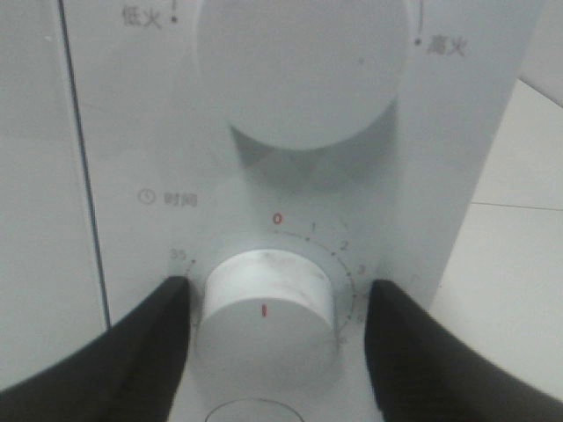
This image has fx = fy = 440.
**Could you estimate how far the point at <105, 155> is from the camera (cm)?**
10.1cm

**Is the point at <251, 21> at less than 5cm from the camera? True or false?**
false

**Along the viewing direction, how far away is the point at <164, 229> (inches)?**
4.4in

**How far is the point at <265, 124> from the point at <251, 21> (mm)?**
18mm

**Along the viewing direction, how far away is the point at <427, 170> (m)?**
0.103m

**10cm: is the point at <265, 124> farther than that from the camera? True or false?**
false

